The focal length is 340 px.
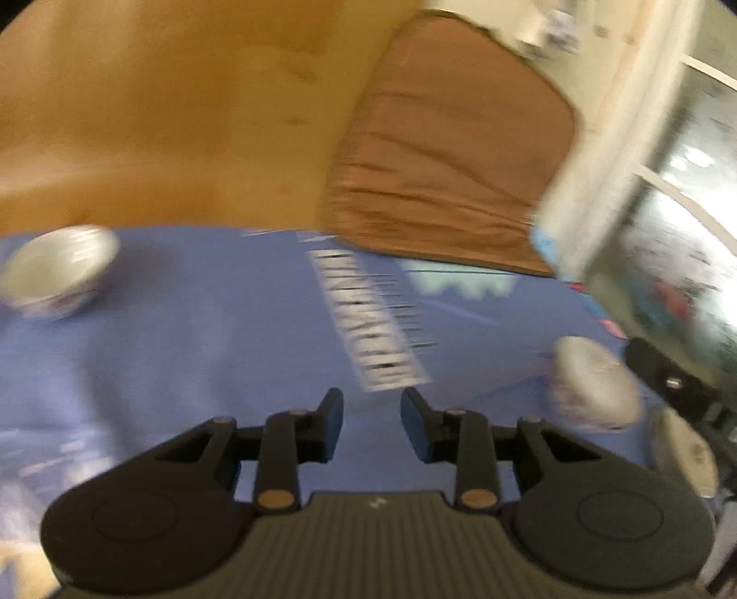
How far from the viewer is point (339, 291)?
0.291 m

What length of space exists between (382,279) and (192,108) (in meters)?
0.277

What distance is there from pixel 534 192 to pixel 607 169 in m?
0.186

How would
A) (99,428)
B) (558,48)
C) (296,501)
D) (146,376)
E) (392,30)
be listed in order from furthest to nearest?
(558,48)
(392,30)
(146,376)
(99,428)
(296,501)

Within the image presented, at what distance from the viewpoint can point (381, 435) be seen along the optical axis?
0.191m

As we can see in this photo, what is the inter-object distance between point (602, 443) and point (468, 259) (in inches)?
10.40

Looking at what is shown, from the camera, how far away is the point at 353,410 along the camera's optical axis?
20.1 centimetres

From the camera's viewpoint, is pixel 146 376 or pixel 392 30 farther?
pixel 392 30

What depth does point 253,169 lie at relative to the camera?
1.151 ft

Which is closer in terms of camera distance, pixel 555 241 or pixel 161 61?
pixel 161 61

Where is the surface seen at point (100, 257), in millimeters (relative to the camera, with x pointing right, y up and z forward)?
(-193, 40, 179)

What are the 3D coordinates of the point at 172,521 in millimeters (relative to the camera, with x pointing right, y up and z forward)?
(-37, -37, 45)

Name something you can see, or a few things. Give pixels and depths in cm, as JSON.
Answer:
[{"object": "blue printed cloth", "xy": [221, 332], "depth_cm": 21.4}, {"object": "nested bowls", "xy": [594, 387], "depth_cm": 21.2}, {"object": "wooden panel", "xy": [161, 115], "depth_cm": 26.4}]

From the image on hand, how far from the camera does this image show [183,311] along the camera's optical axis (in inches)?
8.45

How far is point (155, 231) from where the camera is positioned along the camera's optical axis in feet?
0.883

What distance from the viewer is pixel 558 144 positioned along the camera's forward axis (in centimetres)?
45.8

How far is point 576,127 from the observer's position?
448mm

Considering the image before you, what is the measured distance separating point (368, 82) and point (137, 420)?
1.273 ft
